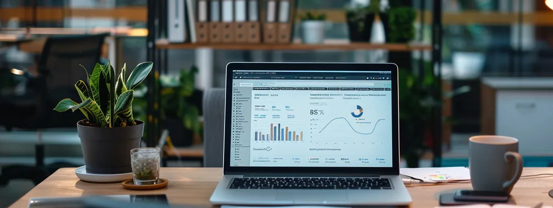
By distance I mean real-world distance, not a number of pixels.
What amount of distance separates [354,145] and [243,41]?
2.22m

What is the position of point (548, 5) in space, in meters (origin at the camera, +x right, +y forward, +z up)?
(0.67, 1.73, 0.24)

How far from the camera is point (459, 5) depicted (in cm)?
482

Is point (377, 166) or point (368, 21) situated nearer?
point (377, 166)

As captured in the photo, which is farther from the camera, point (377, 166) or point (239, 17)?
point (239, 17)

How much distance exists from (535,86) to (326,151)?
2850 millimetres

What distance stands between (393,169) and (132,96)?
63cm

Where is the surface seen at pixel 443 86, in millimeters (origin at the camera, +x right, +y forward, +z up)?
(1142, 4873, 123)

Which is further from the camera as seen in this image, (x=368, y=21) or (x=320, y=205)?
(x=368, y=21)

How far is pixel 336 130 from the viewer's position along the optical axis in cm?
161

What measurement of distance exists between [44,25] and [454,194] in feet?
13.9

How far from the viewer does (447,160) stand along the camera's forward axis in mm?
4139

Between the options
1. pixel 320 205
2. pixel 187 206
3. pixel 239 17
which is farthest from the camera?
pixel 239 17

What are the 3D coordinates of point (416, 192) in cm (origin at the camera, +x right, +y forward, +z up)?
(31, 157, -19)

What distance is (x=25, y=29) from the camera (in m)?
5.07

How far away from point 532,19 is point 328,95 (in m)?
3.60

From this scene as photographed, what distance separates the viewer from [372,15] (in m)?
3.79

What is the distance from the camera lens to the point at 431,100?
12.6 ft

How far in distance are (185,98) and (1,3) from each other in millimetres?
1643

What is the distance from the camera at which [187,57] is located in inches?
198

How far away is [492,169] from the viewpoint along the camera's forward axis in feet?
4.82

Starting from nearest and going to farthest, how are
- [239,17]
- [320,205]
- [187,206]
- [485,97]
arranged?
[187,206] → [320,205] → [239,17] → [485,97]

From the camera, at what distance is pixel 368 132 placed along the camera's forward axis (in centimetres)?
161
